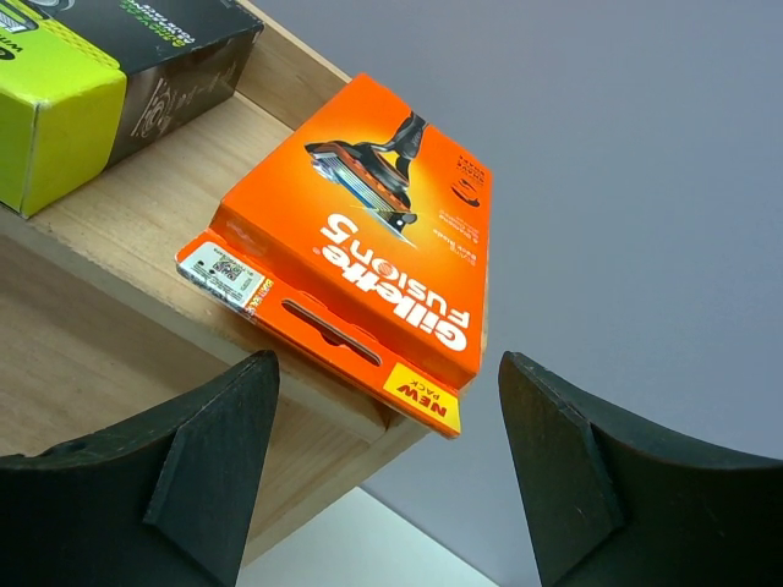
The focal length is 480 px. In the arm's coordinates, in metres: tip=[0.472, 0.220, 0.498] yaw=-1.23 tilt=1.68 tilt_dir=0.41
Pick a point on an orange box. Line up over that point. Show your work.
Orange box: at (349, 243)
Going straight down, the gripper lands at: (372, 360)
Offset right in the image ≈ -0.016 m
Offset up in the image ≈ 0.038 m
Image right, in the arm's axes = (cos(yaw), sin(yaw)) = (cos(-1.23), sin(-1.23)) = (0.334, -0.942)
Image up, in the arm's axes = (-sin(yaw), cos(yaw)) = (0.942, 0.334)
Move = offset right · image right + offset up · image up = -0.016 · (0.334, -0.942) + 0.038 · (0.942, 0.334) = (0.030, 0.028) m
Goal = tip + move = (0.472, 0.220) + (0.030, 0.028) = (0.502, 0.248) m
Distance to move = √(0.030² + 0.028²) = 0.041 m
Already lined up (within 0.02 m)? 0.041 ≥ 0.02, so no
